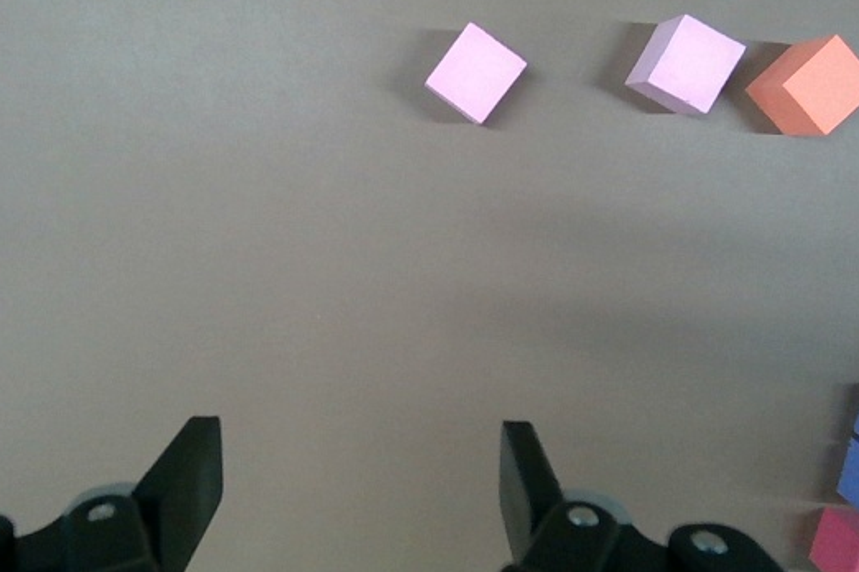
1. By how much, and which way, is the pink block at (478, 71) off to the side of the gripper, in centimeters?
7.5 to the right
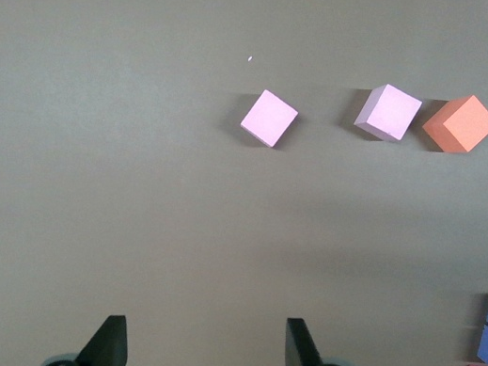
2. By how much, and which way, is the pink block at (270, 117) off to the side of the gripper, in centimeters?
7.1 to the right
